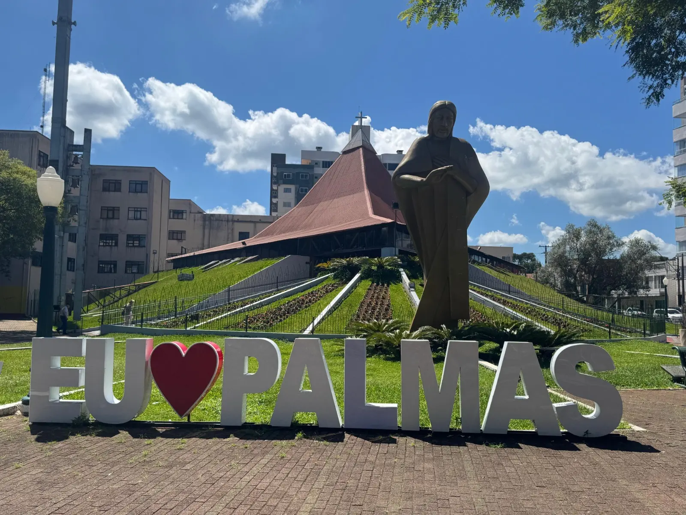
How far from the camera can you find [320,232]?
31.6 metres

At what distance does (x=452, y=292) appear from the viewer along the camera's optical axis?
11789mm

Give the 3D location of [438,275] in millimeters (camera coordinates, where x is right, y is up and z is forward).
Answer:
(2166, -404, 11836)

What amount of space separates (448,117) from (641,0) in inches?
181

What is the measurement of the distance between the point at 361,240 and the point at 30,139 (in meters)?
26.1

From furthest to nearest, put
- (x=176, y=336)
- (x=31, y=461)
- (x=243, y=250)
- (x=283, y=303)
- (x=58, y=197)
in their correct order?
1. (x=243, y=250)
2. (x=283, y=303)
3. (x=176, y=336)
4. (x=58, y=197)
5. (x=31, y=461)

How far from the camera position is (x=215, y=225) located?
190 ft

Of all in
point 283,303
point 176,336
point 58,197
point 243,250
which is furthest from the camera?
point 243,250

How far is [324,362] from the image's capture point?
6340 millimetres

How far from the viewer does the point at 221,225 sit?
58281 millimetres

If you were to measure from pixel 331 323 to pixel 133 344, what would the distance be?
36.0ft

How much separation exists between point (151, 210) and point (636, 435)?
4792cm

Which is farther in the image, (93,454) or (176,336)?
(176,336)

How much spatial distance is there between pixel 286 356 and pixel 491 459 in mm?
8096

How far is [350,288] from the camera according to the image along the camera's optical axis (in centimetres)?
2225

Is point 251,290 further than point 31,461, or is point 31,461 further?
point 251,290

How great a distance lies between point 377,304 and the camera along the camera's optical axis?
755 inches

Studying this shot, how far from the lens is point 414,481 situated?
4.68 meters

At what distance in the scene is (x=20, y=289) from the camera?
36.6m

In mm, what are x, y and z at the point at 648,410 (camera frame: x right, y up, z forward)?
(4594, -2299, 7840)

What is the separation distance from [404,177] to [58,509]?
30.4 feet

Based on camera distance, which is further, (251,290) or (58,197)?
(251,290)

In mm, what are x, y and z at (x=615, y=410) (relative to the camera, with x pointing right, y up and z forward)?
(3144, -1769, 6016)
